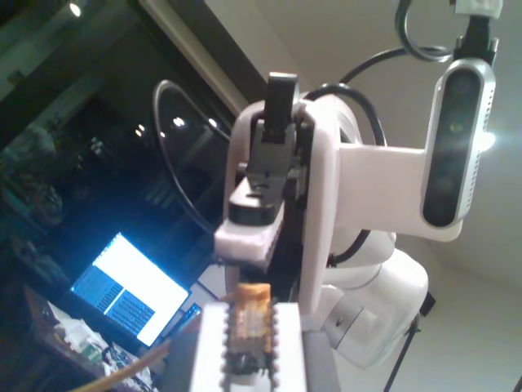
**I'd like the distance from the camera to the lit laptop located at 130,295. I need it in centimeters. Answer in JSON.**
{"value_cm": 199.4}

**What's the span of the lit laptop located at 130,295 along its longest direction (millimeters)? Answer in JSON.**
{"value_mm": 394}

